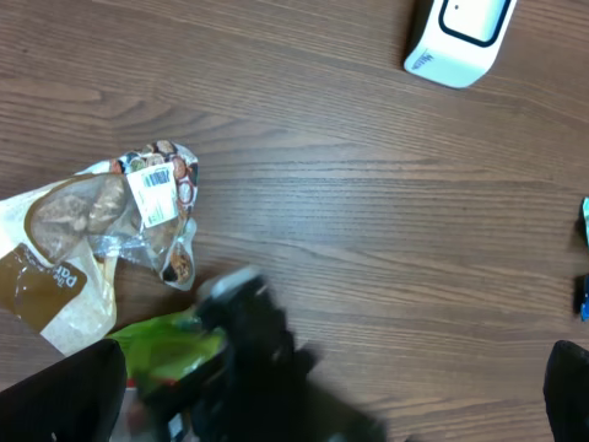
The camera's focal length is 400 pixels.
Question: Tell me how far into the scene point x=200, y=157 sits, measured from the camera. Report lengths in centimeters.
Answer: 42.2cm

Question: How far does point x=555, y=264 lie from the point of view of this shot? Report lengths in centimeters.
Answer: 49.4cm

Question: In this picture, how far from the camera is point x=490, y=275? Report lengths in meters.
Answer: 0.477m

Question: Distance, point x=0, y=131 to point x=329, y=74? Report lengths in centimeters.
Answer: 32.7cm

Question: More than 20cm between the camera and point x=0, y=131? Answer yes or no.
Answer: Yes

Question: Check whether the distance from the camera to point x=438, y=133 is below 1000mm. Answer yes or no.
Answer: Yes

